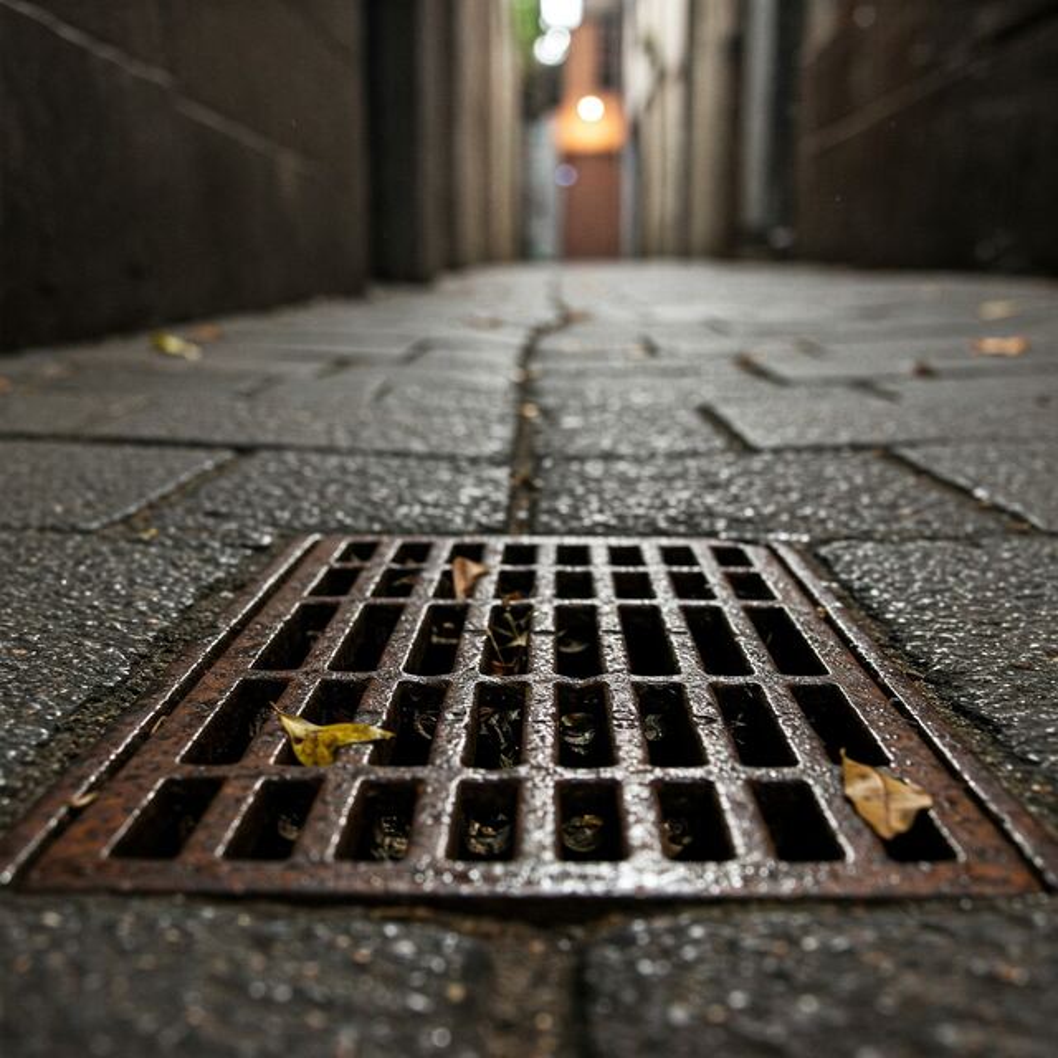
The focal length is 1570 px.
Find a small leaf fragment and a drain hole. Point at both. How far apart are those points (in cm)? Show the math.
Small leaf fragment: at (324, 738), depth ≈ 66.2 cm
Drain hole: at (167, 819), depth ≈ 61.8 cm
Difference across the image ≈ 6.2 cm
Depth difference = 66.2 - 61.8 = 4.4 cm
Total distance = √(difference across the image² + depth difference²) = √(6.2² + 4.4²) = 7.6 cm
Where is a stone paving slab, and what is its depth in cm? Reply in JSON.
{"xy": [754, 496], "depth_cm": 105.7}
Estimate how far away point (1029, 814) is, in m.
0.605
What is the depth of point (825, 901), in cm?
55.8
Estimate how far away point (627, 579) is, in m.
0.876
